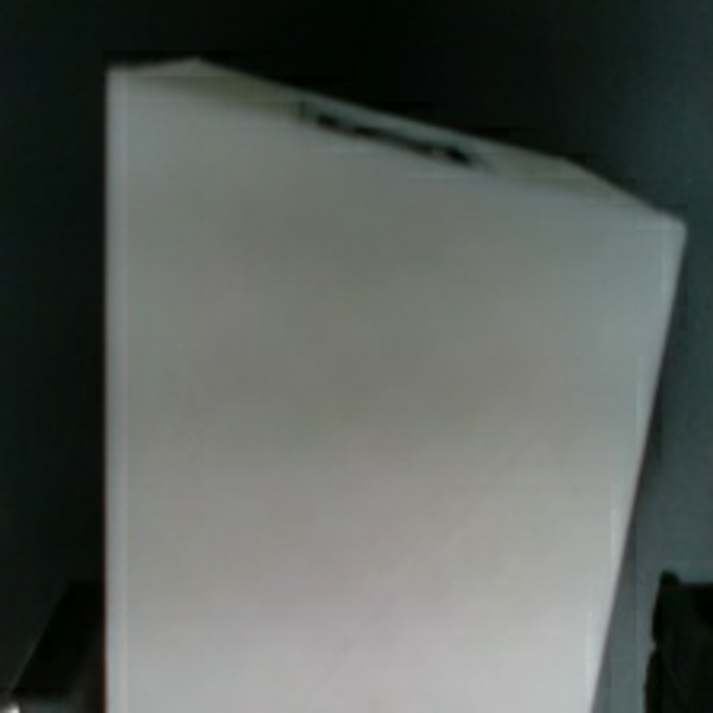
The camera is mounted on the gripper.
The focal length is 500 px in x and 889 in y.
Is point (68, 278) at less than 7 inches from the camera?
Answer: yes
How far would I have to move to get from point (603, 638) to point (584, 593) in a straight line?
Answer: 0.2 inches
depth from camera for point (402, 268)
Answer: 2.1 inches
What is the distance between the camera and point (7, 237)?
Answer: 3.2 inches
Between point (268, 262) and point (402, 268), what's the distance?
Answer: 0.6 inches
